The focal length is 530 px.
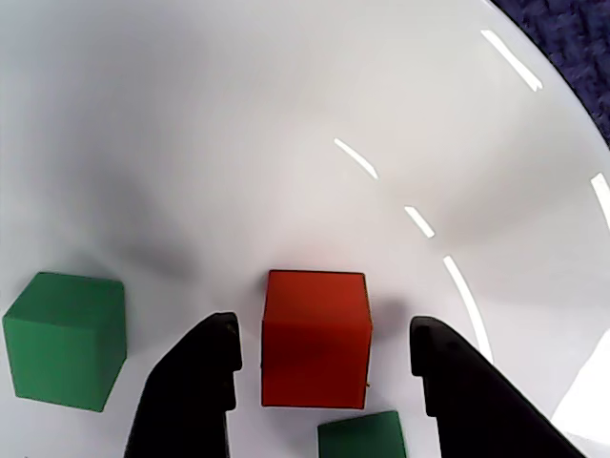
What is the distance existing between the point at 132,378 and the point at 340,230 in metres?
0.069

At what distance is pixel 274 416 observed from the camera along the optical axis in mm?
130

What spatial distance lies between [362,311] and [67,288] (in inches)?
2.62

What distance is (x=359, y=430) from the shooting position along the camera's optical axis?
124 millimetres

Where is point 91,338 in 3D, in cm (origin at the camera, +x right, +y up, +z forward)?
(-5.1, -2.3, 9.2)

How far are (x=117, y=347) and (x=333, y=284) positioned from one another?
0.052 m

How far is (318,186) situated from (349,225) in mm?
11

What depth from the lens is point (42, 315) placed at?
91 millimetres

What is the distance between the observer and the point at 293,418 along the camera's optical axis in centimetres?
12.9

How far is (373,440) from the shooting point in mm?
120

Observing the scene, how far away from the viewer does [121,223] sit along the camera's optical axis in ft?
0.358

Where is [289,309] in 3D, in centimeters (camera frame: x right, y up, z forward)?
(-1.0, -1.6, 9.9)

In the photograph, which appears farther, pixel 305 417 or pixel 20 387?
pixel 305 417

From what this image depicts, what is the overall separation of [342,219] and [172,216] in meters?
0.037

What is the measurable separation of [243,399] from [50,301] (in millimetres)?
57

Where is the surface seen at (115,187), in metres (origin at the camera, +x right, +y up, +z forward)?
(-0.050, 0.008, 0.106)

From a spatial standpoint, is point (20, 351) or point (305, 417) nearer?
point (20, 351)

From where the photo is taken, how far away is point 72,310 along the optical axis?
0.096 meters

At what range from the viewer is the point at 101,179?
105mm

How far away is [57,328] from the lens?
0.090 metres

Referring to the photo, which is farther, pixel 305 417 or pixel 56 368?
pixel 305 417
